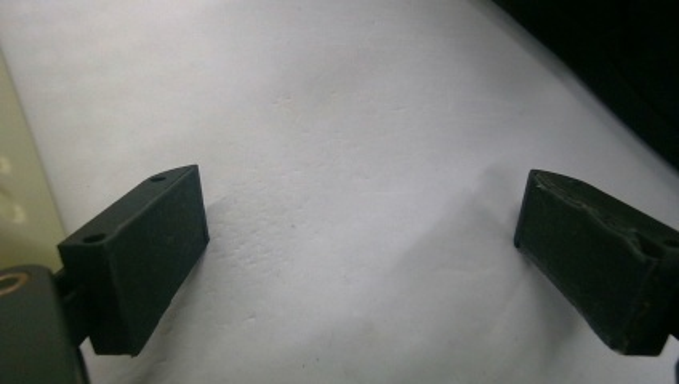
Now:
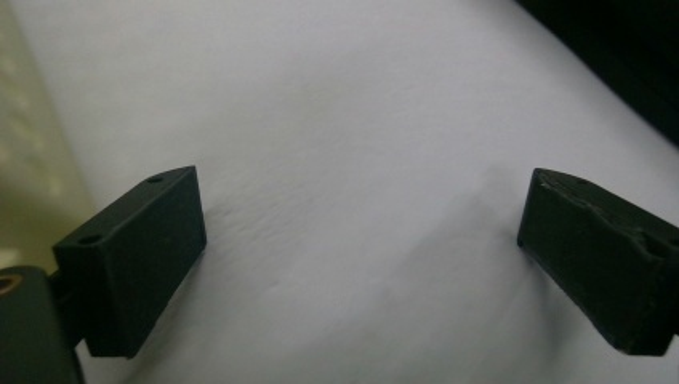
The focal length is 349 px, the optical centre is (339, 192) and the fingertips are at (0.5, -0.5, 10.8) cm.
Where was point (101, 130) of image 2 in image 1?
[78, 147]
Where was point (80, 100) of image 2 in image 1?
[57, 115]
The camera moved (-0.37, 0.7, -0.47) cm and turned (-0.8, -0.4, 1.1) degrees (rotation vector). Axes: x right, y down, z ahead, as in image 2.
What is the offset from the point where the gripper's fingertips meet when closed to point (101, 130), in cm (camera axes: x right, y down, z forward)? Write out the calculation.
Match in image 1: (78, 147)
Lens distortion: small
Corrected for the turn = (78, 147) rotated by (0.8, 0.4, -1.1) degrees = (80, 147)
Parallax in x = 80 - 101 = -21 px
Pixels from centre = 80 - 339 = -259 px
Depth = (focal length * move right - pixels from centre * move ahead) / parallax = (349 * (-0.37) - (-259) * (-0.47)) / (-21) = (-129.13 - 121.73) / (-21) = -250.86 / (-21) = 11.9 cm
Right of the camera = (x - centre x) * depth / focal length = (101 - 339) * 11.9 / 349 = -8.1 cm
Down from the camera = (y - centre y) * depth / focal length = (130 - 192) * 11.9 / 349 = -2.1 cm
Offset = (right, down, depth) - fingertips = (-8.1, -2.1, 11.9) - (0.5, -0.5, 10.8) = (-8.6, -1.6, 1.1) cm
Is that point where the fingertips would close? no
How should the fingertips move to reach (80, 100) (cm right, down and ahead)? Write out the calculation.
Match in image 1: (57, 115)
Lens distortion: small
Corrected for the turn = (57, 115) rotated by (0.8, 0.4, -1.1) degrees = (59, 116)
Parallax in x = 59 - 80 = -21 px
Pixels from centre = 59 - 339 = -280 px
Depth = (focal length * move right - pixels from centre * move ahead) / parallax = (349 * (-0.37) - (-280) * (-0.47)) / (-21) = (-129.13 - 131.6) / (-21) = -260.73 / (-21) = 12.4 cm
Right of the camera = (x - centre x) * depth / focal length = (80 - 339) * 12.4 / 349 = -9.2 cm
Down from the camera = (y - centre y) * depth / focal length = (100 - 192) * 12.4 / 349 = -3.3 cm
Offset = (right, down, depth) - fingertips = (-9.2, -3.3, 12.4) - (0.5, -0.5, 10.8) = (-9.7, -2.8, 1.6) cm
Is that point where the fingertips would close? no
